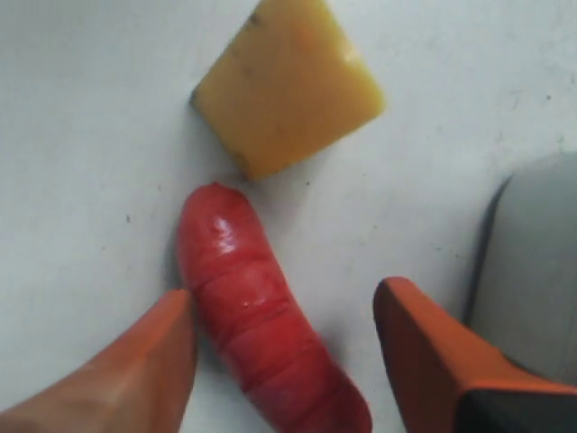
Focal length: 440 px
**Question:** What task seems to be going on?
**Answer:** Picking up the red sausage-shaped object.

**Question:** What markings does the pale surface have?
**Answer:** It is dotted with small dark specks.

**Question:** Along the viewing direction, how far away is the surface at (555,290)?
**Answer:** 0.13 m

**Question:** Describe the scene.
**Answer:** A red, sausage-shaped object and a yellow-orange block lie on a pale surface. Two orange gripper fingertips reach in from the bottom, one on either side of the red object. Part of a grey object with a rounded corner is visible at the right.

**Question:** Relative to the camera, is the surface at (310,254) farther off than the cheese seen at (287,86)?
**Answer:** Yes

